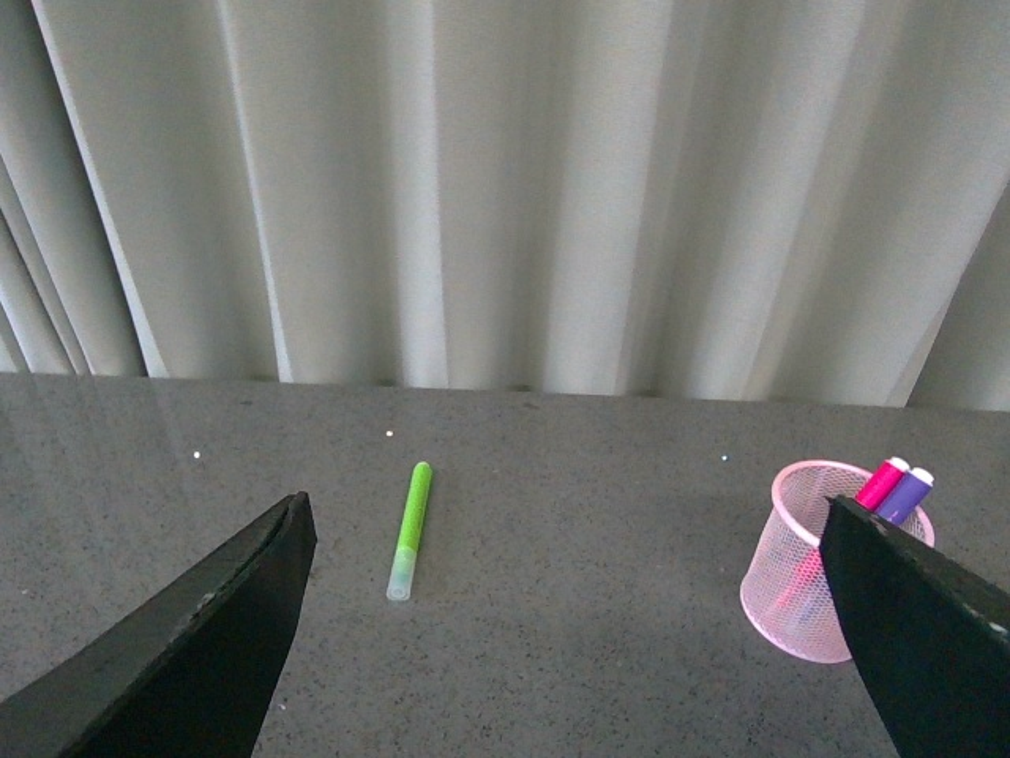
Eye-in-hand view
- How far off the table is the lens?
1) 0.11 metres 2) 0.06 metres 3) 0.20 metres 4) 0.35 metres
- 4
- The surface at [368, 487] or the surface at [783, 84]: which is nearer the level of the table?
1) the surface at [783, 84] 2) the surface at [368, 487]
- 2
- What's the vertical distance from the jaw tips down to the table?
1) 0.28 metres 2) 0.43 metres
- 1
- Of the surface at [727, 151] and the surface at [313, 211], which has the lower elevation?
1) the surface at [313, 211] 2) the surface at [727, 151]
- 1
